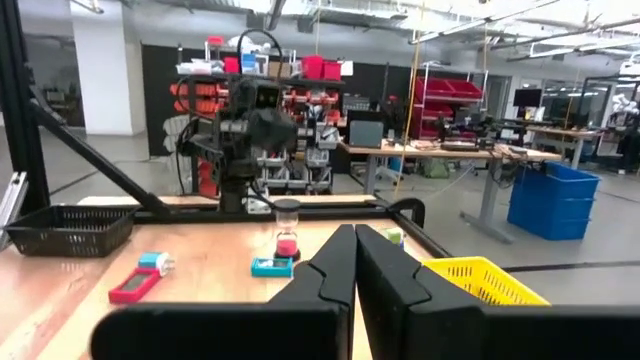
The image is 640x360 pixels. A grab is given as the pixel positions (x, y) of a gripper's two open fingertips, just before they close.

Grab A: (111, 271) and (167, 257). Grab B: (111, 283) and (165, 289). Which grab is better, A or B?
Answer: B

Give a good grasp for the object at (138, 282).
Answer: [[120, 273], [175, 277]]

